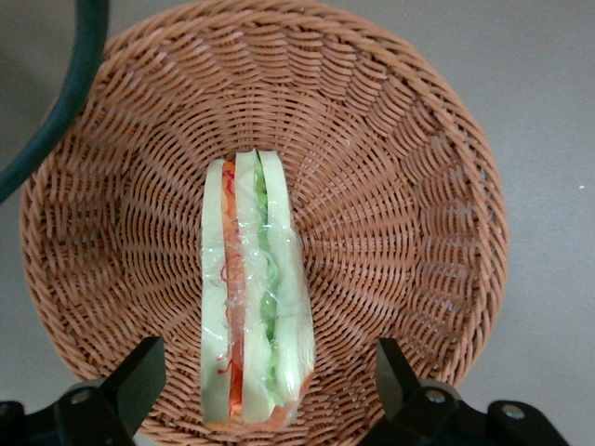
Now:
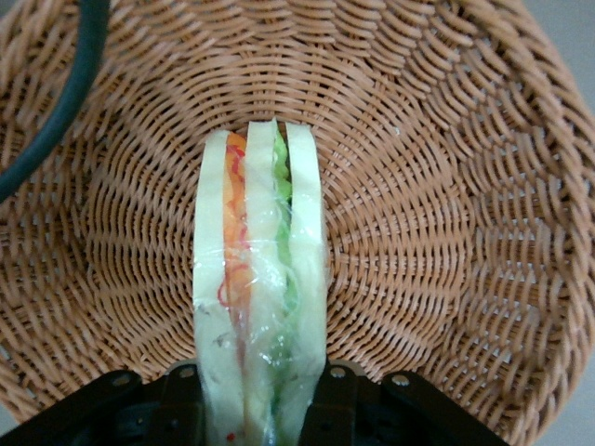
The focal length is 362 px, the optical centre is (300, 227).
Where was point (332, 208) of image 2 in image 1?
[304, 206]
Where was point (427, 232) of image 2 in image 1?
[380, 217]
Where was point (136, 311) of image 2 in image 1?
[165, 302]
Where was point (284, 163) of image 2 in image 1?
[262, 181]
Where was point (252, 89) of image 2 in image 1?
[235, 123]
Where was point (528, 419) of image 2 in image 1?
[463, 348]
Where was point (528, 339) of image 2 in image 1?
[460, 290]
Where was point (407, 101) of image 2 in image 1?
[353, 118]
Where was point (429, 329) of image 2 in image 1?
[393, 293]
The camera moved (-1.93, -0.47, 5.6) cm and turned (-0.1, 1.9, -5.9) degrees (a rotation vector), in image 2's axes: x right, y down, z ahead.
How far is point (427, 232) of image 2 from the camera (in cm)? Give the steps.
Match in image 1: (380, 217)
Lens distortion: small
Corrected for the turn = (380, 217) rotated by (0.1, -1.9, 5.9) degrees = (368, 224)
Disparity in x = 368 - 427 = -59 px
Pixels from centre = 368 - 300 = 68 px
Depth = (focal length · move right - pixels from centre · move ahead) / disparity = (362 · (-1.93) - 68 · 5.6) / (-59) = (-698.66 - 380.8) / (-59) = -1079.46 / (-59) = 18.3 cm
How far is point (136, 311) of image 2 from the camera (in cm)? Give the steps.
Match in image 1: (165, 302)
Lens distortion: small
Corrected for the turn = (165, 302) rotated by (0.1, -1.9, 5.9) degrees = (144, 287)
Disparity in y = 287 - 311 = -24 px
Pixels from centre = 287 - 227 = 60 px
Depth = (focal length · move down - pixels from centre · move ahead) / disparity = (362 · (-0.47) - 60 · 5.6) / (-24) = (-170.14 - 336) / (-24) = -506.14 / (-24) = 21.1 cm
